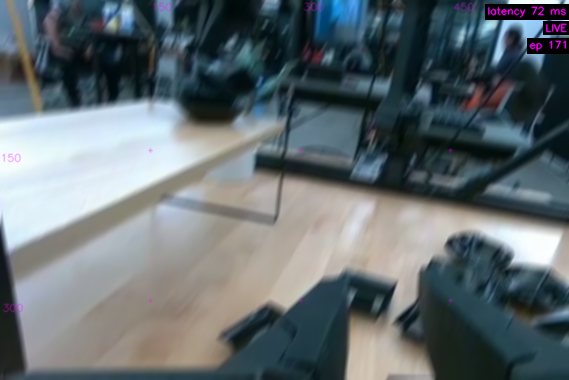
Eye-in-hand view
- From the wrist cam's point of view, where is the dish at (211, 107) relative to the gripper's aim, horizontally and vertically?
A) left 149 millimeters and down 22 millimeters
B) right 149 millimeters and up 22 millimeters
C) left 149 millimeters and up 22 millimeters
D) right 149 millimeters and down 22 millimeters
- C) left 149 millimeters and up 22 millimeters
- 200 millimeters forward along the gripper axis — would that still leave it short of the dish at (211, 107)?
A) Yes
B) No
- A) Yes
